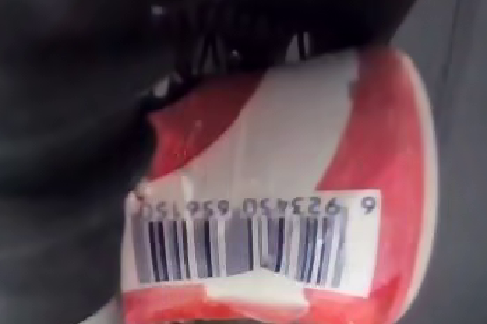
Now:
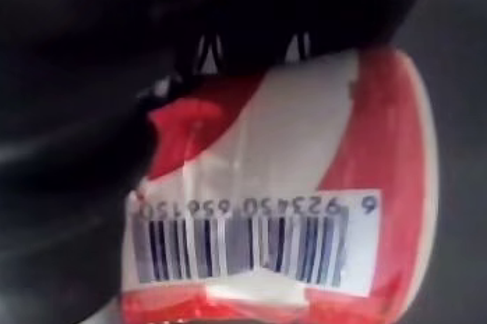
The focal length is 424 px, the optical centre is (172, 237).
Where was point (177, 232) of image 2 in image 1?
moved
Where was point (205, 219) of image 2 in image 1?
moved
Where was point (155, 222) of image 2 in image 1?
moved
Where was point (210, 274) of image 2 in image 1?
moved
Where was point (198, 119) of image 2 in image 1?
moved
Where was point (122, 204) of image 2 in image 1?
on the gripper
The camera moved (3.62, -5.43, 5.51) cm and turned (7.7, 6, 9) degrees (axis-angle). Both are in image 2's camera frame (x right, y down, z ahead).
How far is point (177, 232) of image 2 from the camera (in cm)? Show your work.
Same point in image 1: it moved, so can't triangulate
Estimated depth ≈ 8.8 cm
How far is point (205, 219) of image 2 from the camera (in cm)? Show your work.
Same point in image 1: it moved, so can't triangulate
Estimated depth ≈ 8.7 cm
